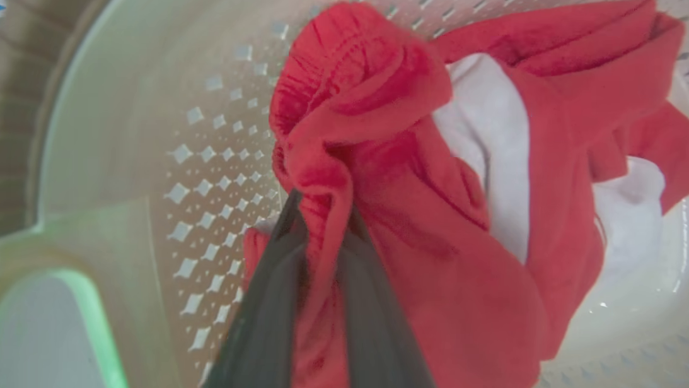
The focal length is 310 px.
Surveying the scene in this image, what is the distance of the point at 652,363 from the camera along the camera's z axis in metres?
0.188

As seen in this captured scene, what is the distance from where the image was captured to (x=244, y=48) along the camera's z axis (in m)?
0.093

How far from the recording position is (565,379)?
19.5 centimetres

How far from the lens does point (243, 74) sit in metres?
0.101

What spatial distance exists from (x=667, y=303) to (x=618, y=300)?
30mm

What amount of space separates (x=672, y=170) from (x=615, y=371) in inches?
4.82

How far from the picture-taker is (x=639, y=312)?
0.206 m

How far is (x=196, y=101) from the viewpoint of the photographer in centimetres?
9.5

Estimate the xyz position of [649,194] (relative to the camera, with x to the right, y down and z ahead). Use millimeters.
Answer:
(166, 0, 171)

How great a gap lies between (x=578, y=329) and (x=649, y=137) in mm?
126

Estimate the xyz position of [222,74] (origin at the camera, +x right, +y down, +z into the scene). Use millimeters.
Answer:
(-39, -39, 96)

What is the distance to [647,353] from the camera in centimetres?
19.4

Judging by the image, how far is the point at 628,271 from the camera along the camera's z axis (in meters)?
0.186

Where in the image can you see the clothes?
(405, 163)
